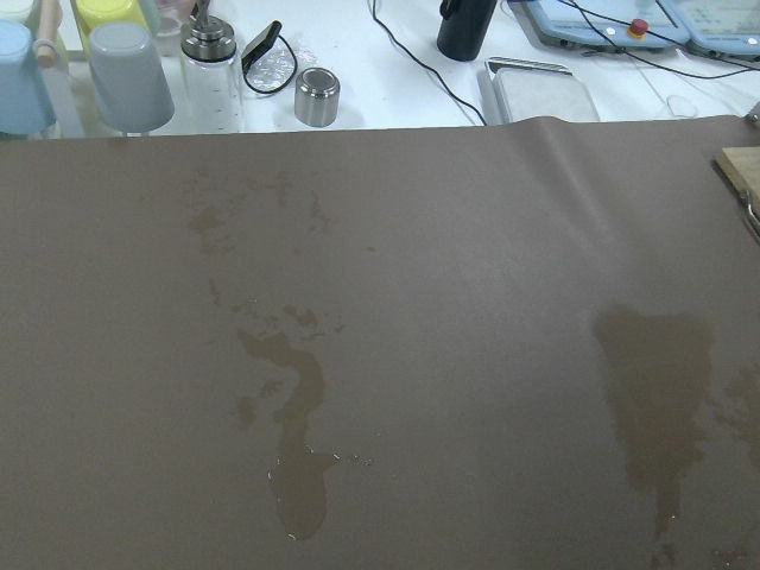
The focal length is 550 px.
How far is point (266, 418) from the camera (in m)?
0.40
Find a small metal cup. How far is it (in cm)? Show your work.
Location: (317, 86)
Opposite edges: (295, 97), (339, 97)
Span in pixels = 339 - 295 = 44 px
True span ≈ 5.6 cm
Depth = focal length * true span / span in pixels = 550 * 5.6 / 44 = 70.0 cm
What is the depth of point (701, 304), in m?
0.54
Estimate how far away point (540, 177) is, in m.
0.60
